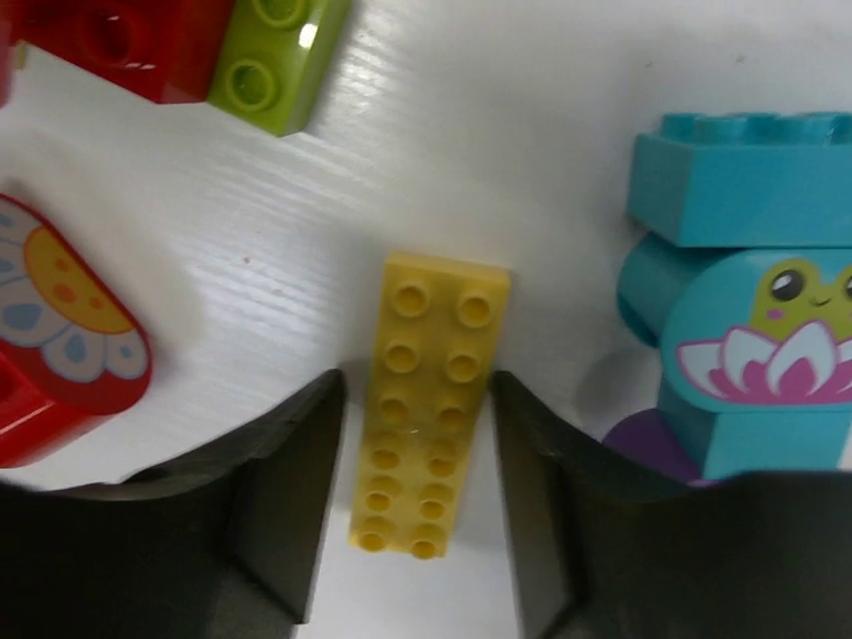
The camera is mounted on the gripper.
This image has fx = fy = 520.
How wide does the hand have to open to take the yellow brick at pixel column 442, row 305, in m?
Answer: Close to 0.030 m.
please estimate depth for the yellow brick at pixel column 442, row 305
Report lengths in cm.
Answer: I'd say 12.8 cm.
